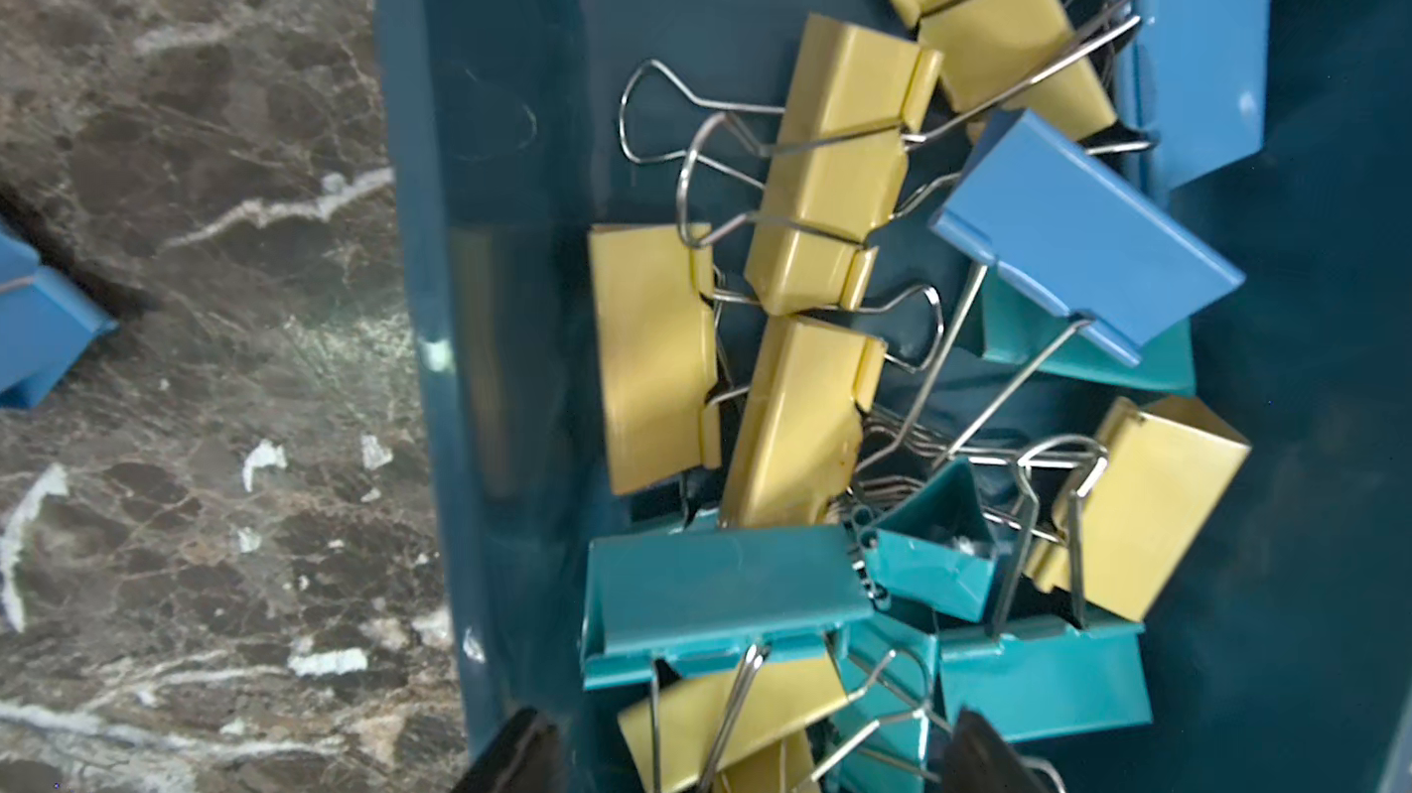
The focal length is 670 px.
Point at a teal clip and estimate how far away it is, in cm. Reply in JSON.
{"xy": [1051, 681], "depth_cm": 16.3}
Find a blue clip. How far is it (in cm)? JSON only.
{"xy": [1038, 213], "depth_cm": 12.7}
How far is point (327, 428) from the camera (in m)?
0.15
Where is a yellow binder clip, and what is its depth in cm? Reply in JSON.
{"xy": [1177, 454], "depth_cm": 14.1}
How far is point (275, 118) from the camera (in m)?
0.13
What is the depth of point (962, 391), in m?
0.16
